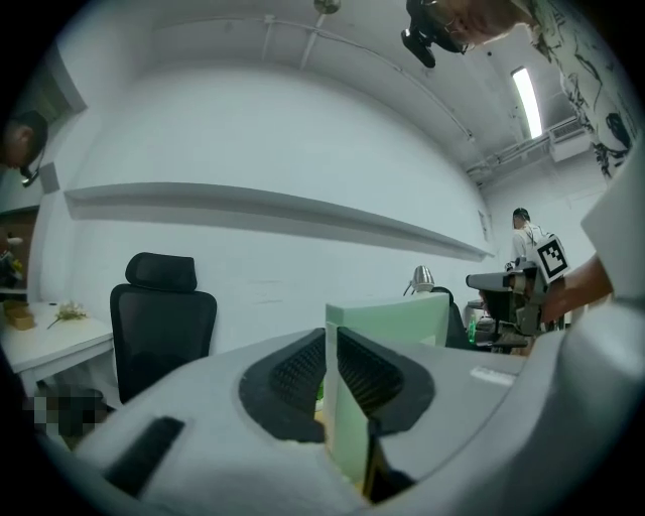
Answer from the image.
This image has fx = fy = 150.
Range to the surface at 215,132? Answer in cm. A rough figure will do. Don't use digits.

fifty-eight centimetres

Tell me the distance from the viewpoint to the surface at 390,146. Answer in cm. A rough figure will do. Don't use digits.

one hundred nine centimetres

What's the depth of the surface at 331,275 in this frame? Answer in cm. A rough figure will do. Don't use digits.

eighty-seven centimetres

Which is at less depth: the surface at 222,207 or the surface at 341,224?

the surface at 222,207

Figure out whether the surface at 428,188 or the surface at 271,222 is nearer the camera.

the surface at 271,222

